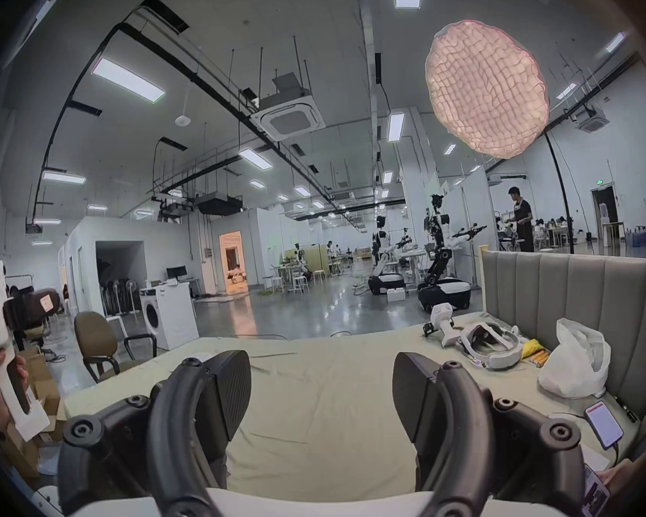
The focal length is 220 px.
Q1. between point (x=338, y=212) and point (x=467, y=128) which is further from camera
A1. Point (x=338, y=212)

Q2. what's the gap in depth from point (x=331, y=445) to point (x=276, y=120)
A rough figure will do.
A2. ~266 centimeters

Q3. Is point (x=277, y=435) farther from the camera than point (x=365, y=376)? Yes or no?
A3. No

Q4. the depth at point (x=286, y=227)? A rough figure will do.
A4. ~811 centimeters

